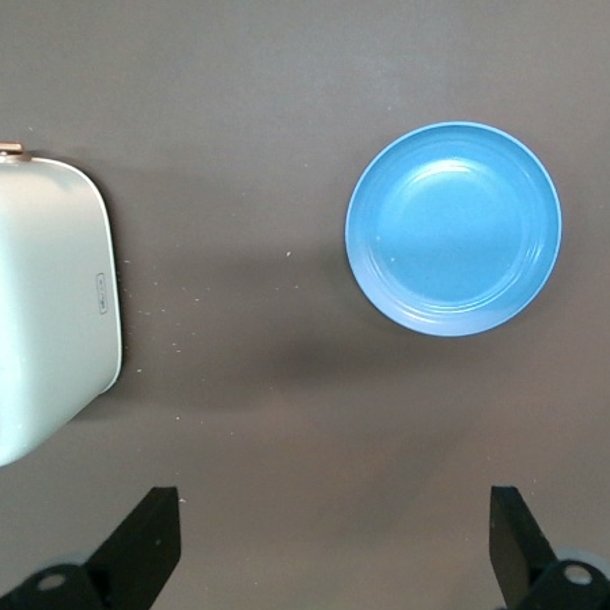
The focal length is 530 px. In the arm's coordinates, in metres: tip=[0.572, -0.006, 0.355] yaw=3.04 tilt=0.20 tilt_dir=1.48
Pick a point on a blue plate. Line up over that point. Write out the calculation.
Blue plate: pixel (454, 228)
Where the gripper would land: (357, 257)
Gap right in the image ≈ 0.092 m
Gap up in the image ≈ 0.023 m
Image right, in the arm's axes = (cos(yaw), sin(yaw)) = (cos(3.04), sin(3.04)) = (-0.995, 0.101)
Image up, in the arm's axes = (-sin(yaw), cos(yaw)) = (-0.101, -0.995)
Move = gap right × image right + gap up × image up = 0.092 × (-0.995, 0.101) + 0.023 × (-0.101, -0.995) = (-0.094, -0.014) m
Target = tip + move = (0.572, -0.006) + (-0.094, -0.014) = (0.478, -0.020) m
Length of the move = √((-0.094)² + (-0.014)²) = 0.095 m
Lined up before moving (within 0.02 m)? 0.095 ≥ 0.02, so no
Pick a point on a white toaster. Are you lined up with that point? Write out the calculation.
White toaster: pixel (26, 318)
Where the gripper would land: (357, 257)
Gap right in the image ≈ -0.232 m
Gap up in the image ≈ -0.010 m
Image right, in the arm's axes = (cos(yaw), sin(yaw)) = (cos(3.04), sin(3.04)) = (-0.995, 0.101)
Image up, in the arm's axes = (-sin(yaw), cos(yaw)) = (-0.101, -0.995)
Move = gap right × image right + gap up × image up = -0.232 × (-0.995, 0.101) + (-0.010) × (-0.101, -0.995) = (0.232, -0.013) m
Target = tip + move = (0.572, -0.006) + (0.232, -0.013) = (0.804, -0.019) m
Length of the move = √(0.232² + (-0.013)²) = 0.232 m
Lined up (within 0.02 m)? 0.232 ≥ 0.02, so no
